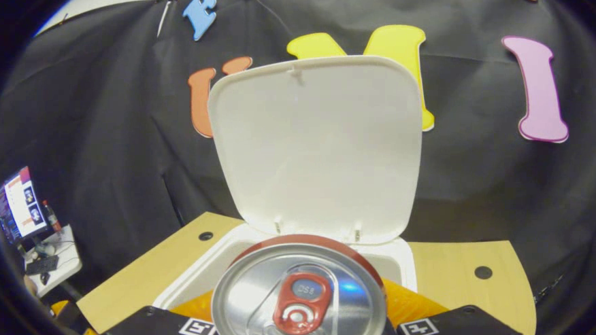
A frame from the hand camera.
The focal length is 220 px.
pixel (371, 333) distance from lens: 5.6 centimeters
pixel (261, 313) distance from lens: 6.8 centimeters
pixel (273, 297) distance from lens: 7.3 centimeters
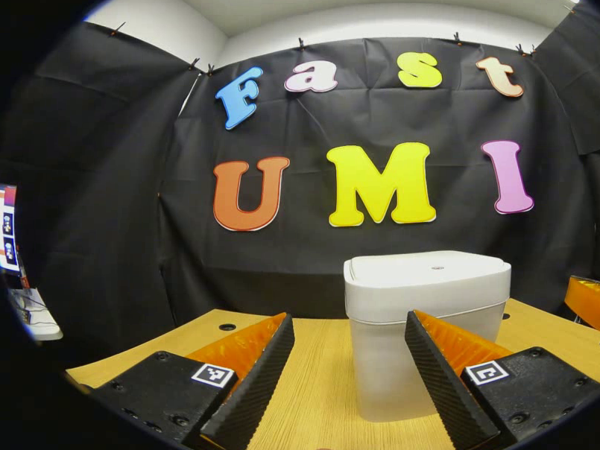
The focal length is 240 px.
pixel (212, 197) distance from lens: 84.3 centimeters
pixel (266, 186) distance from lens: 78.1 centimeters
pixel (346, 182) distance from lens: 70.7 centimeters
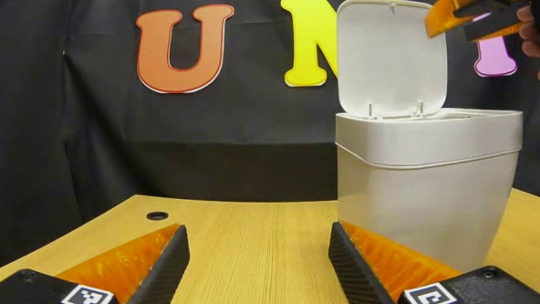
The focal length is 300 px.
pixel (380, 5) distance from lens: 34.8 centimeters
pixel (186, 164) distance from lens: 75.1 centimeters
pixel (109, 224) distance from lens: 52.9 centimeters
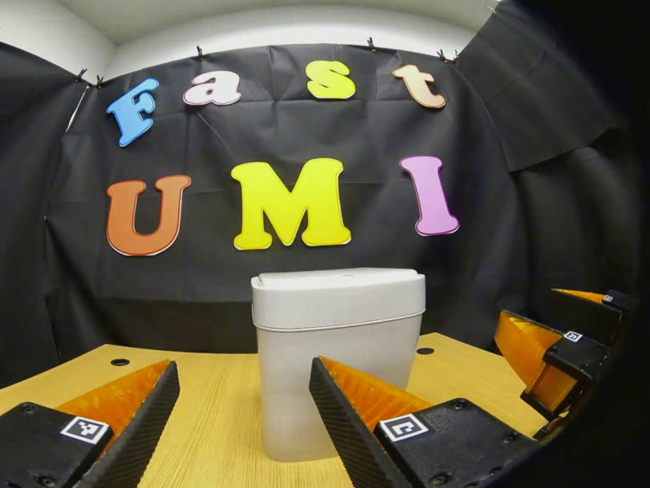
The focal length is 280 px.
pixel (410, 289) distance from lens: 25.8 centimeters
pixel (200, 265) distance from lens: 68.9 centimeters
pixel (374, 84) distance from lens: 84.8 centimeters
